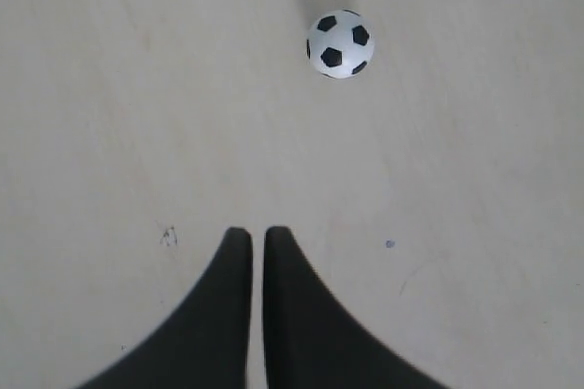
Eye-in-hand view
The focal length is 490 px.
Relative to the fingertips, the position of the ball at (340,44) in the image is higher.
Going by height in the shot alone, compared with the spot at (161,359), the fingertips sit higher.
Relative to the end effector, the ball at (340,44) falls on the right.
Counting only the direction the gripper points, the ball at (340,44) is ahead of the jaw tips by 14.4 centimeters.
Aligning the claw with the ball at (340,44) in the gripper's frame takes 4.1 centimeters to the right and 2.6 centimeters up.
